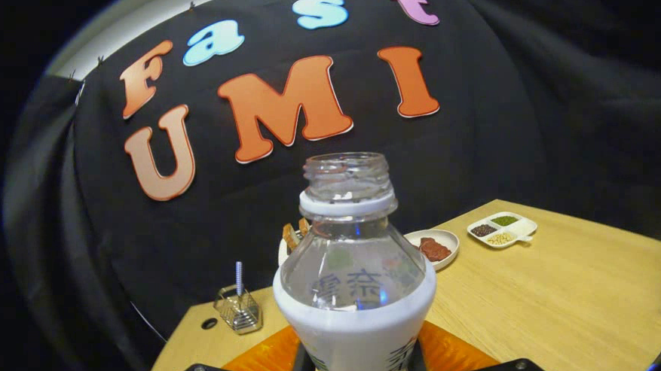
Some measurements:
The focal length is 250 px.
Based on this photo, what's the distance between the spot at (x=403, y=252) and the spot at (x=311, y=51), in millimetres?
~754 mm
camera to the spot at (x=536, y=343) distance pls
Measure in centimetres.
~17.0 cm
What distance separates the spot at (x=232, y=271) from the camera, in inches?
~25.9 in
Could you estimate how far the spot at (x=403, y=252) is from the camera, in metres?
~0.082 m
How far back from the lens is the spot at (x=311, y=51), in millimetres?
~643 mm
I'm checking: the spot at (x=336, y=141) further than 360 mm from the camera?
Yep
